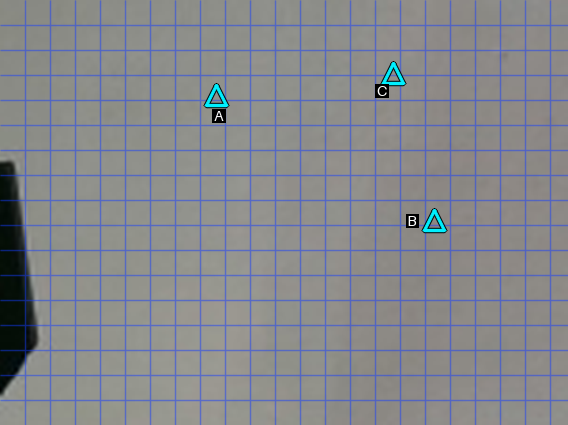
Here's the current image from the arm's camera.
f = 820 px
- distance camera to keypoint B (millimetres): 235
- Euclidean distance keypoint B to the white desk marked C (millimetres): 44
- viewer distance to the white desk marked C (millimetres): 224
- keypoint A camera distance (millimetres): 226
